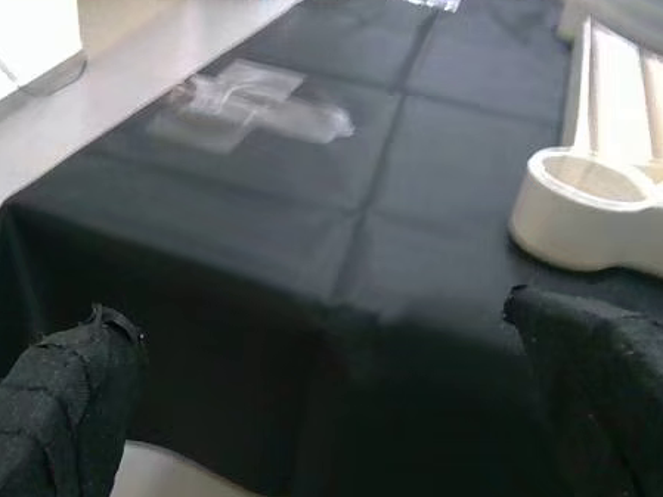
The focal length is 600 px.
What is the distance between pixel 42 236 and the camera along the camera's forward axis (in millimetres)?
259

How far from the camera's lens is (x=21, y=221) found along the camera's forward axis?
0.261 m

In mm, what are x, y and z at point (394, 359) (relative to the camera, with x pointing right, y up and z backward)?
(24, -43, -235)

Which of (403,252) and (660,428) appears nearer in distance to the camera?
(660,428)

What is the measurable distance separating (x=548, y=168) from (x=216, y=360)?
190mm

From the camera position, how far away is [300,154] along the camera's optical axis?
0.345 metres

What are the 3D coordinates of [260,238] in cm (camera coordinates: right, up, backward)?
(-3.2, 0.4, -27.0)

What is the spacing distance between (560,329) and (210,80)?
0.368 m

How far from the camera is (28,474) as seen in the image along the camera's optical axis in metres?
0.062

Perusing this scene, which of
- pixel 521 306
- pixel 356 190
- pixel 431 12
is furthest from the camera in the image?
pixel 431 12

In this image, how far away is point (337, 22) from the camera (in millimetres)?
597

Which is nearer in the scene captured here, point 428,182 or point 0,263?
point 0,263

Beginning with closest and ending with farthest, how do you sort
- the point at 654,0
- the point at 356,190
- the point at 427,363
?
the point at 654,0 → the point at 427,363 → the point at 356,190

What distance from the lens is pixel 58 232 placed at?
0.841 feet

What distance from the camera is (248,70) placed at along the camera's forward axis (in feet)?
1.460

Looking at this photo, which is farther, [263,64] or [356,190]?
[263,64]

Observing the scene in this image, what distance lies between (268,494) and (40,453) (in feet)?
0.736

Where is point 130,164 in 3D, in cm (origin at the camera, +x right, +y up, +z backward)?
(-10.3, 4.3, -30.4)

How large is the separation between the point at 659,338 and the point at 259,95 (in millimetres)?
361

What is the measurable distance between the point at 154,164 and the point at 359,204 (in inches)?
4.24

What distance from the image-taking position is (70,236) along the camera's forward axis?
0.255 m

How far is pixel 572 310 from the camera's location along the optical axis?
0.091m

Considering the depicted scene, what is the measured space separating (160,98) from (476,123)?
21.4 cm
